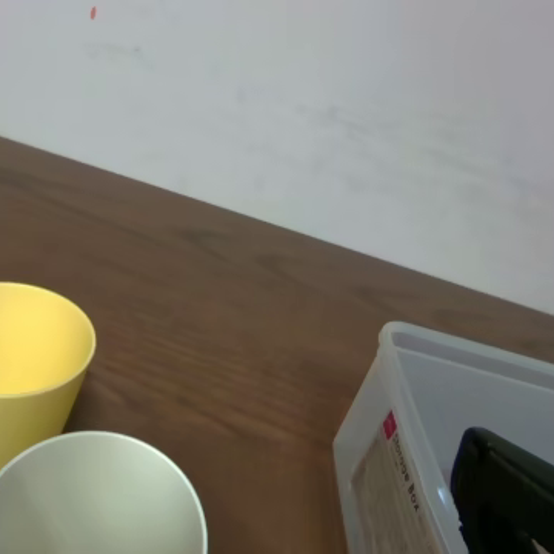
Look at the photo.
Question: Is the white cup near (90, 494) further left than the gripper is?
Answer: yes

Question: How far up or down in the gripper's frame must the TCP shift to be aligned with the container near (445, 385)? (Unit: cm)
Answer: 12.7 cm down

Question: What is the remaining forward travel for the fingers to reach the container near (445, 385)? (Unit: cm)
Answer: 18.6 cm

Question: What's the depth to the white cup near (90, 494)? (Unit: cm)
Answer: 20.6 cm

